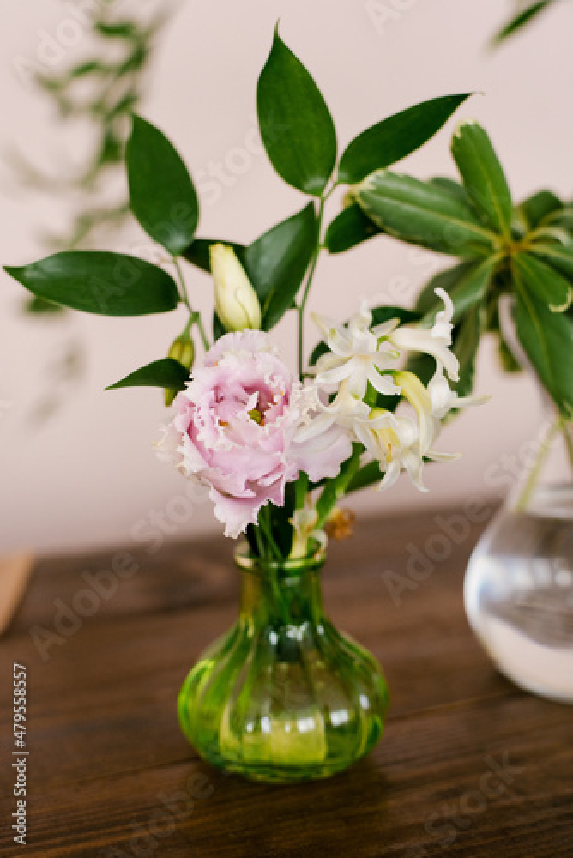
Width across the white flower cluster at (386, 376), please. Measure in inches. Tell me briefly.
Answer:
The white flower cluster at (386, 376) measures 2.8 inches across.
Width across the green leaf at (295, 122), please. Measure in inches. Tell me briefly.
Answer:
The green leaf at (295, 122) measures 1.2 inches across.
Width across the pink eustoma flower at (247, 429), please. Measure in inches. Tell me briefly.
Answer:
The pink eustoma flower at (247, 429) measures 2.8 inches across.
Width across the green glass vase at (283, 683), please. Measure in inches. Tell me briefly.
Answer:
The green glass vase at (283, 683) measures 3.5 inches across.
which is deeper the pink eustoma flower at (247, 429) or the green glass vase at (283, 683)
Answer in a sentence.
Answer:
Of the pink eustoma flower at (247, 429) and the green glass vase at (283, 683), the one with the larger depth is the green glass vase.
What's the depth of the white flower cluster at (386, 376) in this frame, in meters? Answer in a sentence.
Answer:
Relative to the camera, the white flower cluster at (386, 376) sits at a depth of 0.490 meters.
